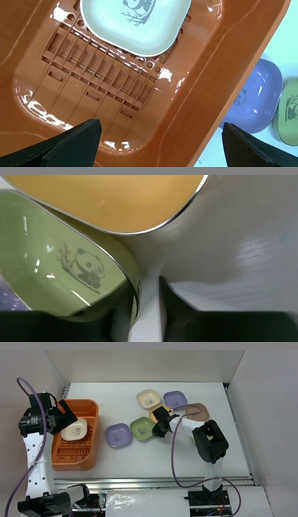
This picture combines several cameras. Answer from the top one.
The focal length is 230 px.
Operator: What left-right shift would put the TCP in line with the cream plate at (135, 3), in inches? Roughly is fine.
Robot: 2 in left.
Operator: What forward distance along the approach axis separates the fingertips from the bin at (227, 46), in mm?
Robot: 194 mm.
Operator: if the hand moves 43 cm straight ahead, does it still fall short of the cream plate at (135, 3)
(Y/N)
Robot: N.
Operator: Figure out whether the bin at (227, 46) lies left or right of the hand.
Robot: Right.
